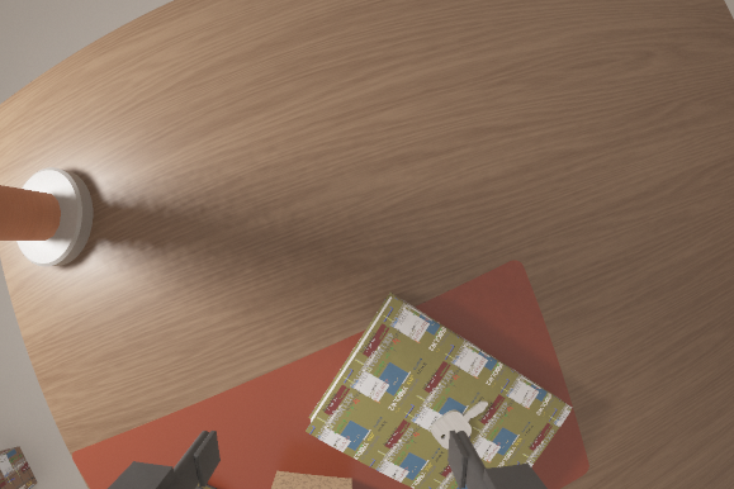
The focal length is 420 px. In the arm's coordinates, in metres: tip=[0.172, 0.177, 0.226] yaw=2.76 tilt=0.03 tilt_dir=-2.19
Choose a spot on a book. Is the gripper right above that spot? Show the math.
Book: pixel (420, 392)
Going straight down, the gripper lands at: (342, 345)
Gap right in the image ≈ 0.058 m
Gap up in the image ≈ -0.032 m
Image right, in the arm's axes = (cos(yaw), sin(yaw)) = (cos(2.76), sin(2.76)) = (-0.928, 0.372)
Image up, in the arm's axes = (-sin(yaw), cos(yaw)) = (-0.372, -0.928)
Move = gap right · image right + gap up · image up = 0.058 · (-0.928, 0.372) + (-0.032) · (-0.372, -0.928) = (-0.042, 0.051) m
Goal = tip + move = (0.172, 0.177) + (-0.042, 0.051) = (0.130, 0.228) m
Length of the move = √((-0.042)² + 0.051²) = 0.066 m
Lined up (within 0.02 m)? 0.066 ≥ 0.02, so no
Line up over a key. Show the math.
Key: pixel (455, 423)
Going straight down, the gripper lands at: (342, 345)
Gap right in the image ≈ 0.086 m
Gap up in the image ≈ -0.058 m
Image right, in the arm's axes = (cos(yaw), sin(yaw)) = (cos(2.76), sin(2.76)) = (-0.928, 0.372)
Image up, in the arm's axes = (-sin(yaw), cos(yaw)) = (-0.372, -0.928)
Move = gap right · image right + gap up · image up = 0.086 · (-0.928, 0.372) + (-0.058) · (-0.372, -0.928) = (-0.058, 0.086) m
Goal = tip + move = (0.172, 0.177) + (-0.058, 0.086) = (0.114, 0.263) m
Length of the move = √((-0.058)² + 0.086²) = 0.104 m
Lined up before the move (within 0.02 m)? 0.104 ≥ 0.02, so no
